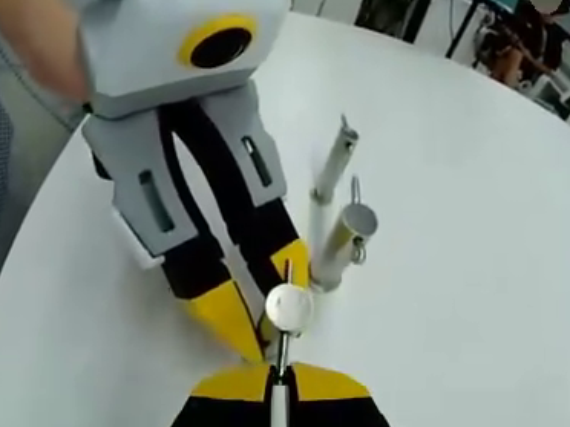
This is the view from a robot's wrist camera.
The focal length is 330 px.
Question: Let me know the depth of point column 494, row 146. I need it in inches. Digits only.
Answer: 14.3

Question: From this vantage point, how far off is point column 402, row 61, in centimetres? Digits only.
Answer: 44.4

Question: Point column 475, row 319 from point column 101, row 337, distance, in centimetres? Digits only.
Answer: 25.2

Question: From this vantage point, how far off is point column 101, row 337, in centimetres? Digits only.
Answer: 15.0

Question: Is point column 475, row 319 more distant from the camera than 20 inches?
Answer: No.

